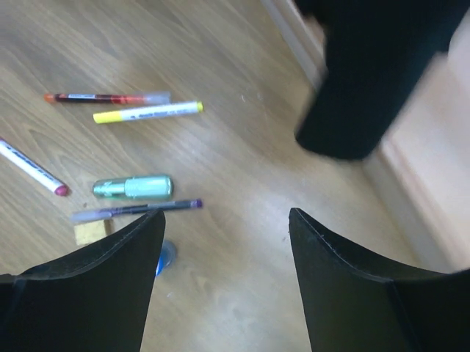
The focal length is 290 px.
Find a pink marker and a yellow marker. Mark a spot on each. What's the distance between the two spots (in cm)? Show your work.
Pink marker: at (9, 152), depth ≈ 31.6 cm
Yellow marker: at (158, 111), depth ≈ 32.7 cm
Offset across the image ≈ 17.0 cm
Depth offset = 32.7 - 31.6 = 1.1 cm
Total distance = √(offset across the image² + depth offset²) = √(17.0² + 1.1²) = 17.0 cm
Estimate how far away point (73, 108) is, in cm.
33.1
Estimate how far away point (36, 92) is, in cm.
33.2
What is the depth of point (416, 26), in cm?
10.6
